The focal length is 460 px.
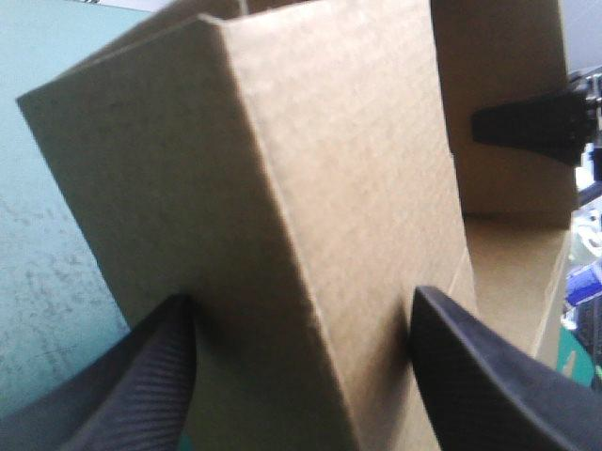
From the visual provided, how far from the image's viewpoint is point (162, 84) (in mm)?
89

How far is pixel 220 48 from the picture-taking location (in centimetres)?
7.6

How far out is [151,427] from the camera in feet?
0.292

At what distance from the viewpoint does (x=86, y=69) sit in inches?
4.09

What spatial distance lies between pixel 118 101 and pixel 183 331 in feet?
0.176

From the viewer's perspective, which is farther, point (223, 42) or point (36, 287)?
point (36, 287)

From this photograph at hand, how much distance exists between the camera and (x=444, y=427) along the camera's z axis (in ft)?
0.323

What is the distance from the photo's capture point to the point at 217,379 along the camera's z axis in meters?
0.129

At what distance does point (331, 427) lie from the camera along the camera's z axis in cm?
10.3

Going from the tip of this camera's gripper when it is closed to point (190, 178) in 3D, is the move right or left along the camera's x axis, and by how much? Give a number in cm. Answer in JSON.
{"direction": "left", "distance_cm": 2.4}

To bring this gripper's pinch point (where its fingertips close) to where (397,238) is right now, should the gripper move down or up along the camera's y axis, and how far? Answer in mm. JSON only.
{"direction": "up", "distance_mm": 22}

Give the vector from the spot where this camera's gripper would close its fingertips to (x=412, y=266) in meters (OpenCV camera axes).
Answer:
(0.032, -0.013, 0.018)

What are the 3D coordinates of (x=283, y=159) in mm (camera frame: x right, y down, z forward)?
(-3, -8, 85)

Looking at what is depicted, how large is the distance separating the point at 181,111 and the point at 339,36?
0.137ft

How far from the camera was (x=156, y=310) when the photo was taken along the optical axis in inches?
4.17

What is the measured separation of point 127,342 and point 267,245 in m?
0.034

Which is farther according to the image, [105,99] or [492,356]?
[105,99]

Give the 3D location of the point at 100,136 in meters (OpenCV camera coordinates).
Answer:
(-0.048, -0.016, 0.113)

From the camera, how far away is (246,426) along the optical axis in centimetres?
13.0

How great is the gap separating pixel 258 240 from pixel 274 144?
0.020 meters

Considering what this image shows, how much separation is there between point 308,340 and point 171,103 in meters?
0.054

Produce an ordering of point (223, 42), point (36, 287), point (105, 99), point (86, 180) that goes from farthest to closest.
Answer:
1. point (36, 287)
2. point (86, 180)
3. point (105, 99)
4. point (223, 42)

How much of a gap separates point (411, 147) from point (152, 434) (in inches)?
4.09

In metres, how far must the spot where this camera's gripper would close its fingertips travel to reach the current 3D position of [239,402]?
0.030

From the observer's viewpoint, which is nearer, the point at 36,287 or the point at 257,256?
the point at 257,256

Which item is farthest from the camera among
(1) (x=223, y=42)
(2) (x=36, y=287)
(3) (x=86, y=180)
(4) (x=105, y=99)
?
(2) (x=36, y=287)

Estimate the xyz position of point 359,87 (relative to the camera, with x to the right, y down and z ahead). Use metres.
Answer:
(0.015, -0.028, 0.115)
